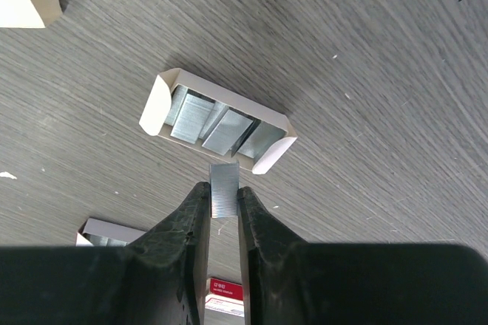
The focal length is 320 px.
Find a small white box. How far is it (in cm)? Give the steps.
Pixel: (174, 77)
Opposite edges: (149, 96), (287, 149)
Size in pixels = sqrt((287 - 149)^2 + (149 - 96)^2) = 148 px
Real size ≈ 6.5 cm
Depth = focal length * real size / size in pixels = 320 * 6.5 / 148 = 14.1 cm
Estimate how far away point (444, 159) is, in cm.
16.9
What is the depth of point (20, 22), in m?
0.11
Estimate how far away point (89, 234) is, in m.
0.22
